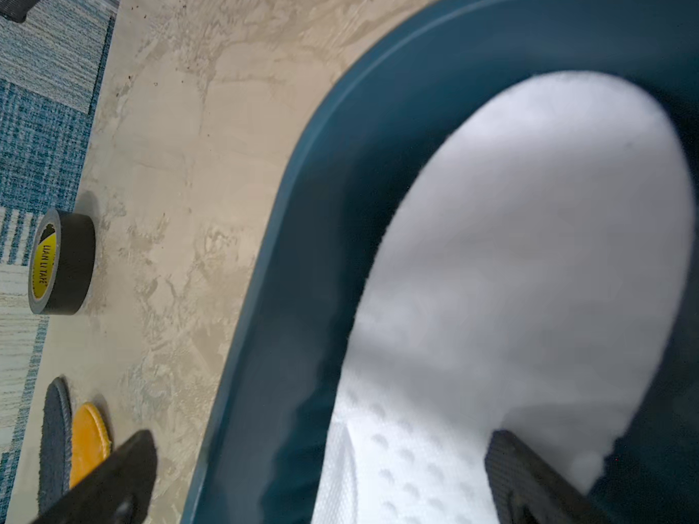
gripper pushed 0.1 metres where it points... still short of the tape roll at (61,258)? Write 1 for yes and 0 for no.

1

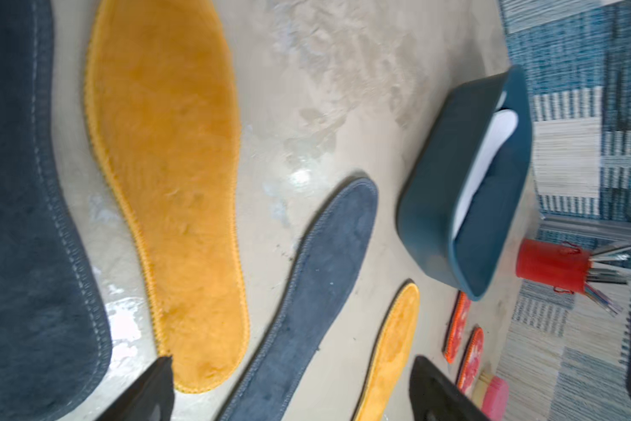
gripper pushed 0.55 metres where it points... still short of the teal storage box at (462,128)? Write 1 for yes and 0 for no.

0

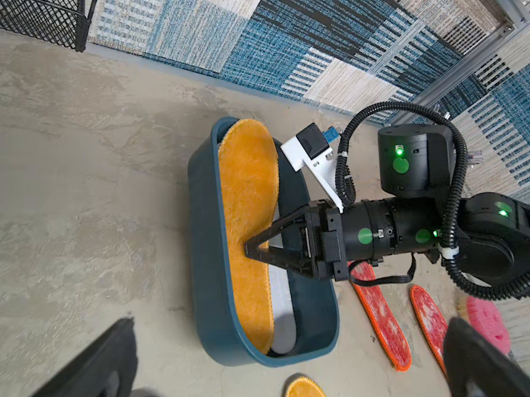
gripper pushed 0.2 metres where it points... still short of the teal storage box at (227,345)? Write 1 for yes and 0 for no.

0

